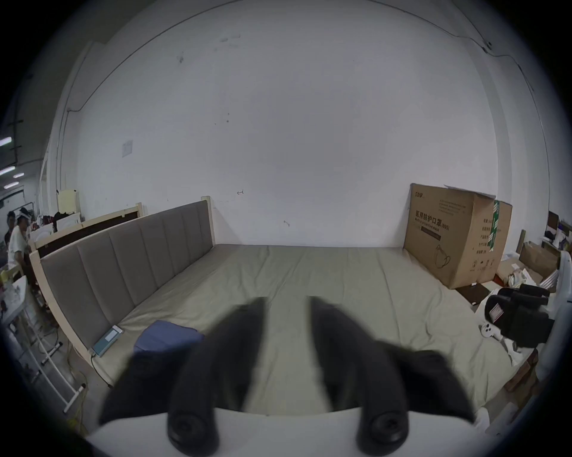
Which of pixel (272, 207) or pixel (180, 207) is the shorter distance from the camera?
pixel (180, 207)

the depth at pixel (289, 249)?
~113.7 cm

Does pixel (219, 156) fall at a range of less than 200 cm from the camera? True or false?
true

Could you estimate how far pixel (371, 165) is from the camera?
~100.2 cm

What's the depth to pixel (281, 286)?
~73.5 cm

